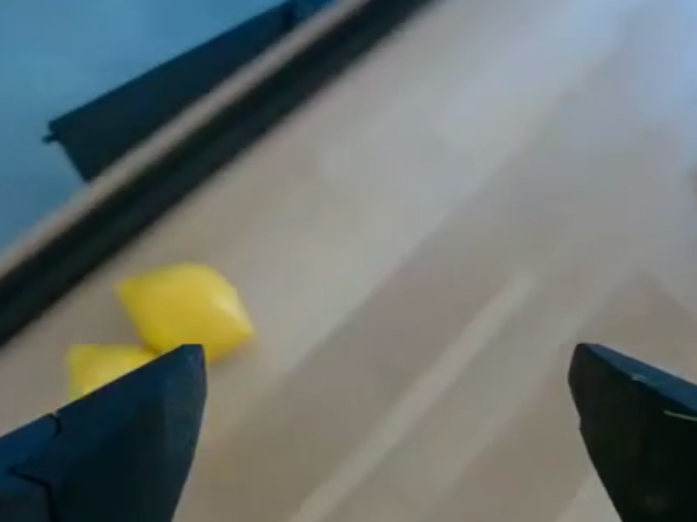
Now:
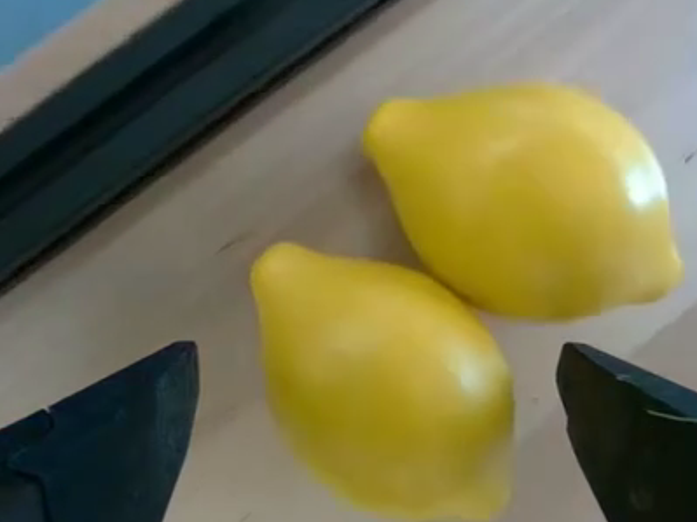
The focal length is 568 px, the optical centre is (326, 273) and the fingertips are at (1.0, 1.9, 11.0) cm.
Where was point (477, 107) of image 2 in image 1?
[161, 277]
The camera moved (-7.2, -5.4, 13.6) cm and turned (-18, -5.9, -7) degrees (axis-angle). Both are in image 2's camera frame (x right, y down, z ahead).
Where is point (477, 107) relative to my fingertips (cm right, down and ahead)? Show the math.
Same point in image 1: (161, 277)
Lens distortion: small
Without the rotation = (161, 277) rotated by (18, 5.9, 7) degrees = (228, 78)
Parallax in x = 228 - 477 = -249 px
Pixels from centre = 228 - 326 = -98 px
Depth = (focal length * move right - pixels from centre * move ahead) / parallax = (568 * (-7.2) - (-98) * 13.6) / (-249) = (-4089.6 - (-1332.8)) / (-249) = -2756.8 / (-249) = 11.1 cm
Right of the camera = (x - centre x) * depth / focal length = (477 - 326) * 11.1 / 568 = 3.0 cm
Down from the camera = (y - centre y) * depth / focal length = (107 - 273) * 11.1 / 568 = -3.2 cm
From the fingertips = (right, down, depth) - fingertips = (3.0, -3.2, 11.1) - (1.0, 1.9, 11.0) = (2.0, -5.1, 0.1) cm
Between the fingers? no
